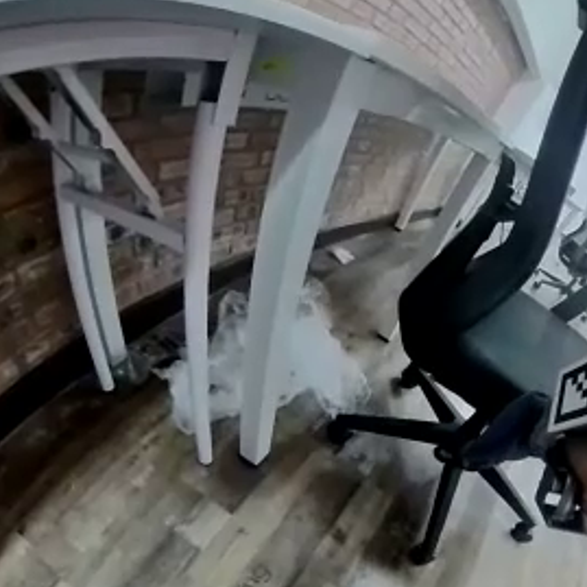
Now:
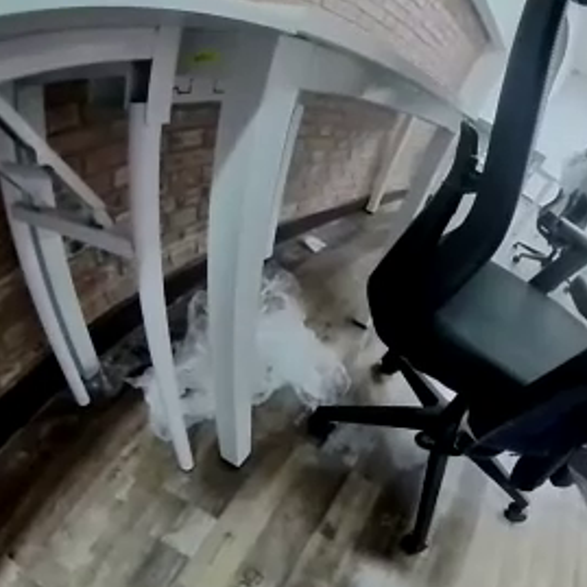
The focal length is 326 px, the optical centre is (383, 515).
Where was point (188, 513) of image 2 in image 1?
[203, 506]
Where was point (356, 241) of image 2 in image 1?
[383, 256]
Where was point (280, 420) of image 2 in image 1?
[299, 424]
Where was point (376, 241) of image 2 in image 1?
[402, 257]
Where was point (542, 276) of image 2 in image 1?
[564, 305]
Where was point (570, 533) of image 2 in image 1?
[573, 558]
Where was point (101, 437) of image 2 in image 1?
[122, 424]
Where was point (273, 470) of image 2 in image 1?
[289, 472]
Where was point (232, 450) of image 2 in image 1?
[252, 448]
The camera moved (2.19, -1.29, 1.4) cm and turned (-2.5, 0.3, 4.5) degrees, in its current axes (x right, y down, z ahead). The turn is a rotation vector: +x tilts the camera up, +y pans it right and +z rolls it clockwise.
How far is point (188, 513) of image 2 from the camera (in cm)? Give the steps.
In image 1: (203, 506)
Lens distortion: too large to triangulate
Estimated depth ≈ 64.6 cm
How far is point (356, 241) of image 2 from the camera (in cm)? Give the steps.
In image 1: (383, 256)
Lens distortion: too large to triangulate
Estimated depth ≈ 136.7 cm
